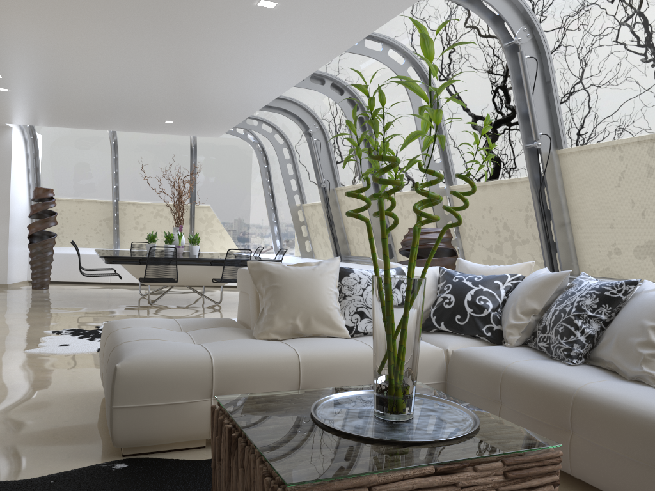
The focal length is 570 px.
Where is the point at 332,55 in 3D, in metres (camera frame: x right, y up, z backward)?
(0.05, 1.88, -5.62)

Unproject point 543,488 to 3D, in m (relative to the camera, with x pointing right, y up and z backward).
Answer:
(0.69, -0.78, -1.83)

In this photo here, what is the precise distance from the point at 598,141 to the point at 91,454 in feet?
13.8

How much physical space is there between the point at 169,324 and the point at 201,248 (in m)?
8.73

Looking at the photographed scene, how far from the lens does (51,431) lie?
2.99 m

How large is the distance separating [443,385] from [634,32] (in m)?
2.89

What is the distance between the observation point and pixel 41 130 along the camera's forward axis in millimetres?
11041

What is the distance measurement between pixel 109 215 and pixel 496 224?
8.60m

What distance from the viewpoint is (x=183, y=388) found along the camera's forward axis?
2.72 meters

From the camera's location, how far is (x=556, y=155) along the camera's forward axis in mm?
4909

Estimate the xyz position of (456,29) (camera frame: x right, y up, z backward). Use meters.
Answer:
(1.22, 2.06, -5.39)

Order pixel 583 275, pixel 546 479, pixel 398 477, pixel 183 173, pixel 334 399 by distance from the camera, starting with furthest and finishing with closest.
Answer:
1. pixel 183 173
2. pixel 583 275
3. pixel 334 399
4. pixel 546 479
5. pixel 398 477

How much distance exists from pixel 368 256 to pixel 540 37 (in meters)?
4.51

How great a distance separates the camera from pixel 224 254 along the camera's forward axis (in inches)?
387

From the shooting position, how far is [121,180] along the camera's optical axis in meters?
11.6

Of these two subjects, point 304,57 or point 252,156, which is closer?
point 304,57

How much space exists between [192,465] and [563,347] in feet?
6.27

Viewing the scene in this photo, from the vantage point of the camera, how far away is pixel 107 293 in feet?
32.4

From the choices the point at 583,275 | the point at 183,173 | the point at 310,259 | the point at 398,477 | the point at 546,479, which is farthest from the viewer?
the point at 183,173

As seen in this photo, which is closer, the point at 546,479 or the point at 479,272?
the point at 546,479

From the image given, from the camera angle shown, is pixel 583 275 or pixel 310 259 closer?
pixel 583 275

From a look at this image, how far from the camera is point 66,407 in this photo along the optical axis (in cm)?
341

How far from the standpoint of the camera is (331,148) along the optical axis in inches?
355
